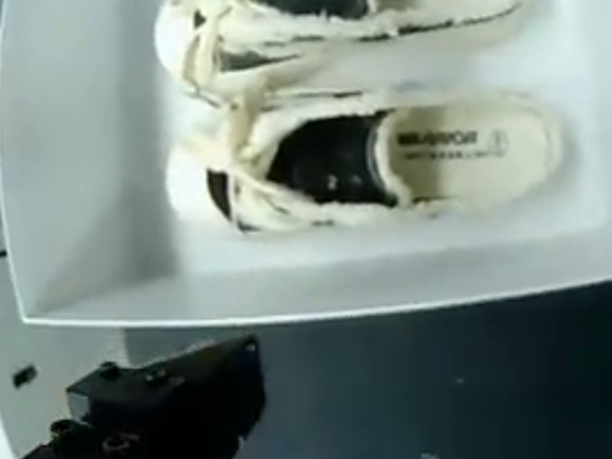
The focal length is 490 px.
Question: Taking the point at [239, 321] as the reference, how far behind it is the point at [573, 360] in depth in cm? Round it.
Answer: 9cm

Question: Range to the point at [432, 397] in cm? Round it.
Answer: 35cm

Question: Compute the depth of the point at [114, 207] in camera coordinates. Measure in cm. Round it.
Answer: 37cm

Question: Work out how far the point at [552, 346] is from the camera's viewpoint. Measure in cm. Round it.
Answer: 32cm

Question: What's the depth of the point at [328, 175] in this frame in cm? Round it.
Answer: 28cm

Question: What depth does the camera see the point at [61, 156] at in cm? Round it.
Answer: 32cm

